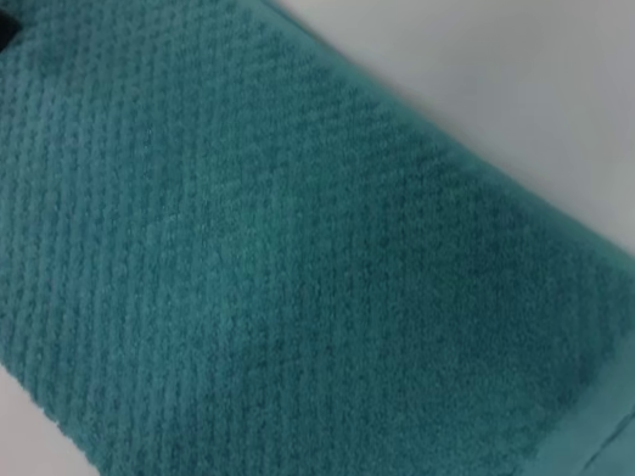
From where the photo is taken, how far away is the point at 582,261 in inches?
10.76

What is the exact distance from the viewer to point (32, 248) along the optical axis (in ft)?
1.00

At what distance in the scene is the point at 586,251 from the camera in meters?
0.27

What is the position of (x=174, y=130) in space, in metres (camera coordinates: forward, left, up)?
(0.296, 0.056, 0.042)

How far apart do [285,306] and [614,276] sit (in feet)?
0.39

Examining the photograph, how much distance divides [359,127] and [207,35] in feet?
0.23

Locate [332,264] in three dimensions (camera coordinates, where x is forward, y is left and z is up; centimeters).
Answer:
(28.5, -0.6, -1.0)

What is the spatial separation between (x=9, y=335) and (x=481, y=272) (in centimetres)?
18.7

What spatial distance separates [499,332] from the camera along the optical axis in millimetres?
276

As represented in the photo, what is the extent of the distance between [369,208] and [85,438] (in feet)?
0.47

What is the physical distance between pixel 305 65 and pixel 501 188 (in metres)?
0.09

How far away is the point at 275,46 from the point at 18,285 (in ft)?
0.46

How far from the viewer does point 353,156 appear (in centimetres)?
28.4

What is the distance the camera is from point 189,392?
291 mm

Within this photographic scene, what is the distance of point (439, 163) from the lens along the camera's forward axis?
0.919 ft

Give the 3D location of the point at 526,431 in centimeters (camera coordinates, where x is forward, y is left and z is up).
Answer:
(27.6, -7.4, -6.9)

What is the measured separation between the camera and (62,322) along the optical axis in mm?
301

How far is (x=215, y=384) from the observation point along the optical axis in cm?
29.0
